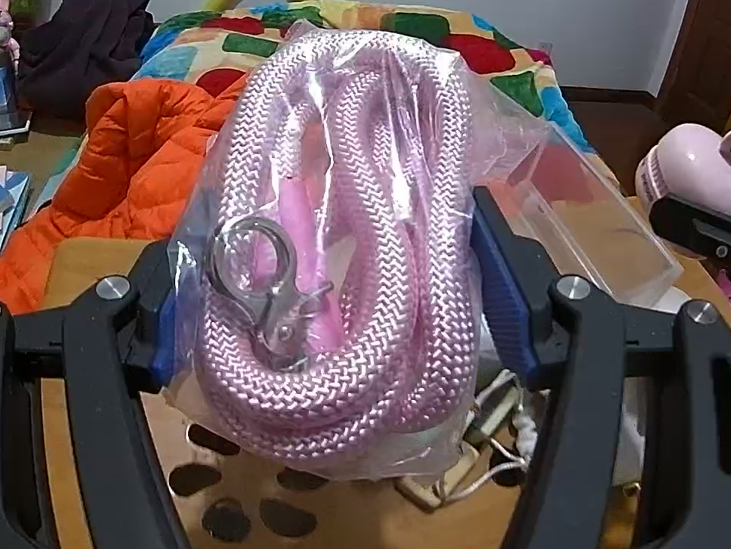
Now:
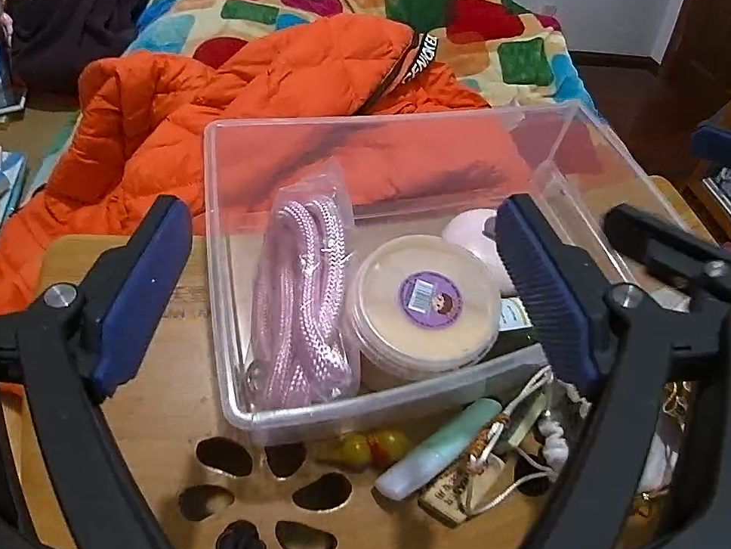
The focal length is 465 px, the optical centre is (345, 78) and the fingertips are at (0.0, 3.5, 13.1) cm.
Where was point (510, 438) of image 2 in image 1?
[482, 427]
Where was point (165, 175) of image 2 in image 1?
[169, 189]
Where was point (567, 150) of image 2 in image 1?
[553, 177]
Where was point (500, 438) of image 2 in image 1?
[471, 426]
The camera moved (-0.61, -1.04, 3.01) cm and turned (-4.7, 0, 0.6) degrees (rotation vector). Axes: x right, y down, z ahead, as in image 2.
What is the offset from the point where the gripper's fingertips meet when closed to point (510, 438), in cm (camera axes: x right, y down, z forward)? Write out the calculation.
In image 1: (482, 427)
Lens distortion: too large to triangulate
Depth by eye ~ 15.6 cm
Right of the camera ~ 7.6 cm
Down from the camera ~ 16.6 cm
Offset = (right, down, depth) - fingertips = (7.6, 16.6, 15.6) - (0.0, 3.5, 13.1) = (7.6, 13.1, 2.5) cm
Between the fingers? no
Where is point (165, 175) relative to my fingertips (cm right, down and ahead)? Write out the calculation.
In image 1: (169, 189)
Lens distortion: too large to triangulate
Depth by eye ~ 32.8 cm
Right of the camera ~ -13.6 cm
Down from the camera ~ 7.3 cm
Offset = (right, down, depth) - fingertips = (-13.6, 7.3, 32.8) - (0.0, 3.5, 13.1) = (-13.6, 3.8, 19.7) cm
Between the fingers? no
